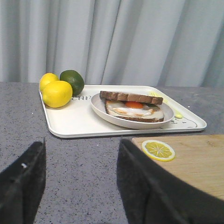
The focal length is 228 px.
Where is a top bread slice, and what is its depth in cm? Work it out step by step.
Pixel: (130, 97)
Edges: (99, 94), (162, 100)
Span in pixels = √((162 − 99)² + (100 − 94)²) = 63 px
True span ≈ 14.9 cm
Distance = focal length × true span ÷ span in pixels = 228 × 14.9 ÷ 63 = 53.9 cm
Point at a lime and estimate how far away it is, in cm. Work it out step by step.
Pixel: (73, 79)
Edges: (65, 70), (81, 91)
Span in pixels = √((81 − 65)² + (91 − 70)²) = 26 px
True span ≈ 7.3 cm
Distance = focal length × true span ÷ span in pixels = 228 × 7.3 ÷ 26 = 64.0 cm
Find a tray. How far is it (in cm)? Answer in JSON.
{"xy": [70, 122], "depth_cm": 50.6}
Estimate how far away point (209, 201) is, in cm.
6.6
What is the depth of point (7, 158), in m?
0.376
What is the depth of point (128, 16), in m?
0.704
